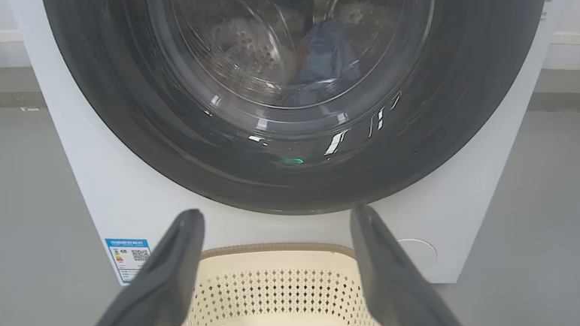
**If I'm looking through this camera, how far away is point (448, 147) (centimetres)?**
40.3 cm

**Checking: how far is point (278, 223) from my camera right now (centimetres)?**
52.3 cm

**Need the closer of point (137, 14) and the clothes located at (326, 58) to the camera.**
Point (137, 14)

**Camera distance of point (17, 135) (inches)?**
37.0 in

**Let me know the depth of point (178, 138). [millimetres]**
415 mm

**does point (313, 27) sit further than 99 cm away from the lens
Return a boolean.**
False

